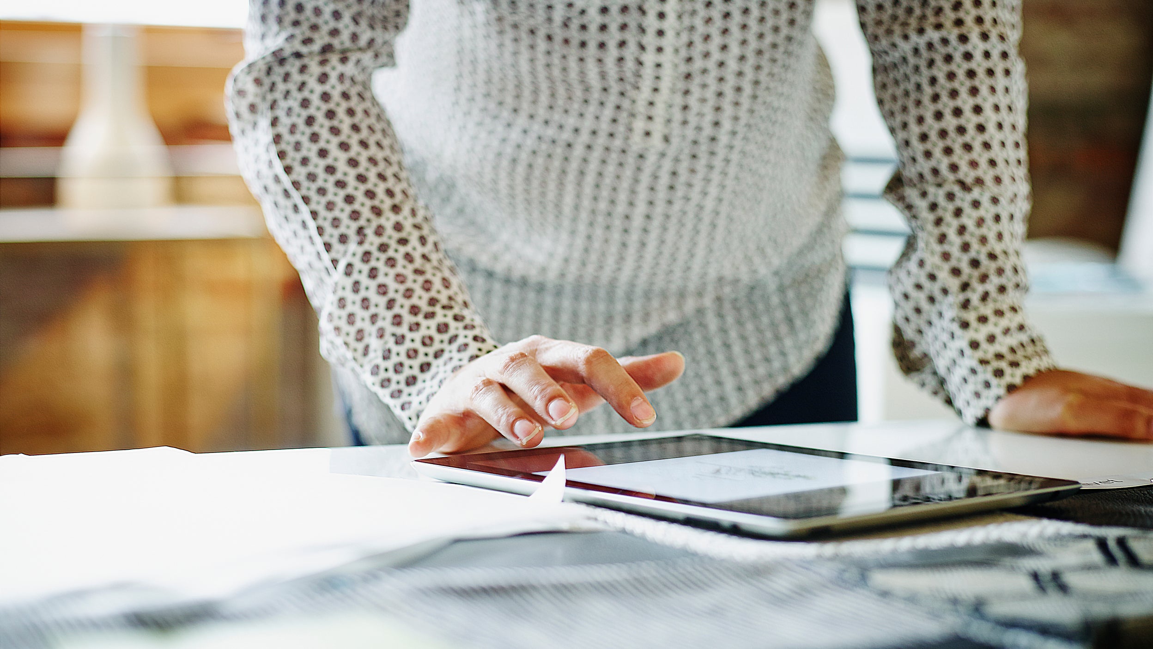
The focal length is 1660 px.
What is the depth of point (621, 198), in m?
1.184
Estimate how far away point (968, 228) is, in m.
1.097
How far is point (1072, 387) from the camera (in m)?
1.008
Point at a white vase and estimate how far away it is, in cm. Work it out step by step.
Position in the image: (112, 131)
Edges: (110, 27), (114, 207)
Span in the image = √((114 - 110)² + (207 - 27)²) = 180 px
True span ≈ 27.5 cm
Distance = focal length × true span / span in the image = 1660 × 27.5 / 180 = 253.6 cm
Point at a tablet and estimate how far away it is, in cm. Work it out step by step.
Position in the image: (751, 484)
Edges: (414, 466), (1069, 493)
Span in the image = √((1069 - 414)² + (493 - 466)²) = 656 px
True span ≈ 28.4 cm
Distance = focal length × true span / span in the image = 1660 × 28.4 / 656 = 71.9 cm
